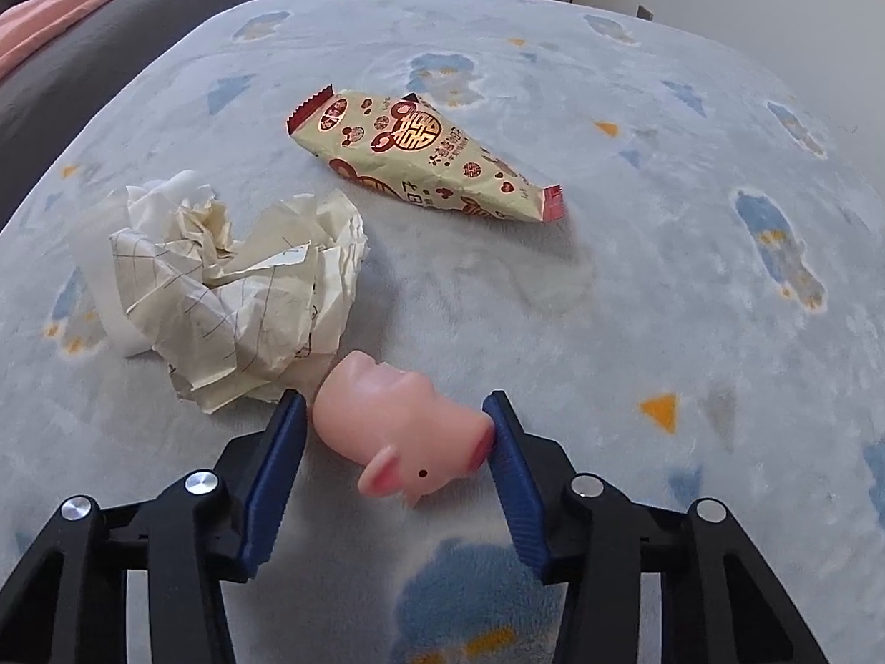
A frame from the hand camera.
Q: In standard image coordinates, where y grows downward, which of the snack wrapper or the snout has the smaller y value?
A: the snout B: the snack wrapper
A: B
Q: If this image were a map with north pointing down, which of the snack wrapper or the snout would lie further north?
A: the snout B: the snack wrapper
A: A
